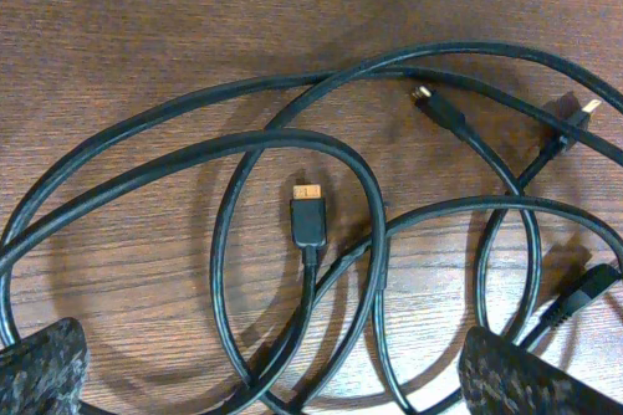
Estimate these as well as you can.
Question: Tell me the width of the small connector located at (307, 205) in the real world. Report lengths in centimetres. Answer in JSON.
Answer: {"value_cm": 1.5}

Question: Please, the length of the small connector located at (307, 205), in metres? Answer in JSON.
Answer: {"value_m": 0.035}

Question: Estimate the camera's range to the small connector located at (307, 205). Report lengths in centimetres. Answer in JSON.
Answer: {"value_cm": 17.5}

